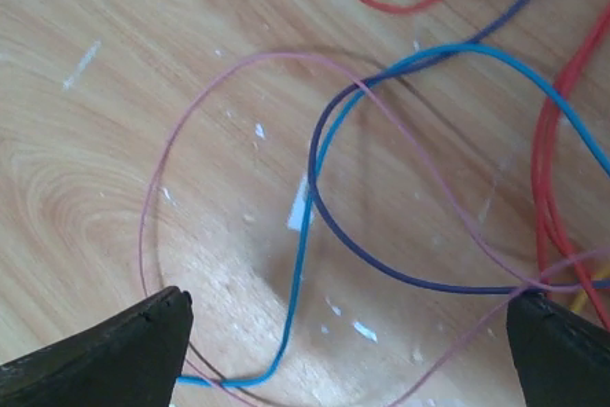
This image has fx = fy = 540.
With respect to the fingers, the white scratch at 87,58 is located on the left.
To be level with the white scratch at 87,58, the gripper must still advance 8.1 cm.
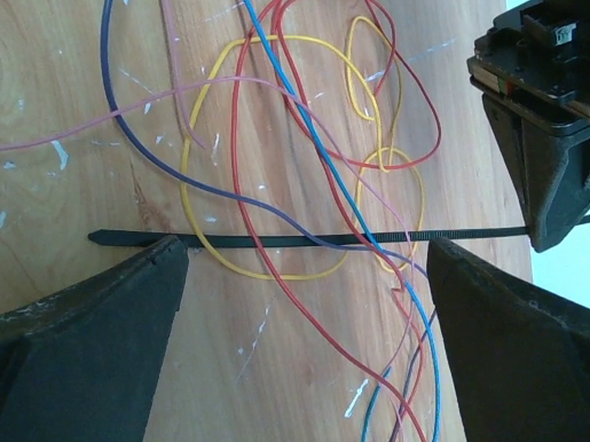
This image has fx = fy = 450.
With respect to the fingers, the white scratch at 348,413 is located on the right.
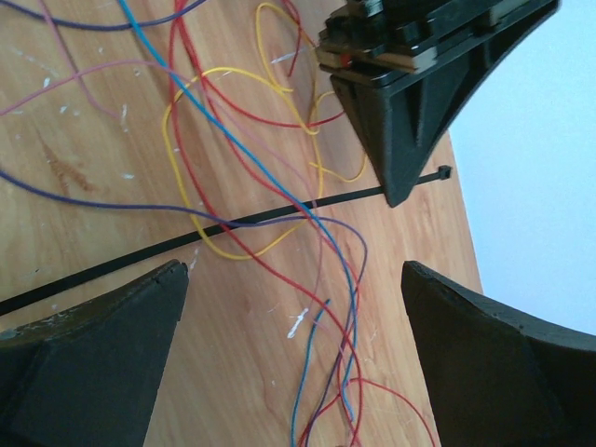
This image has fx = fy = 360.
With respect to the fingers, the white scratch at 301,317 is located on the right.
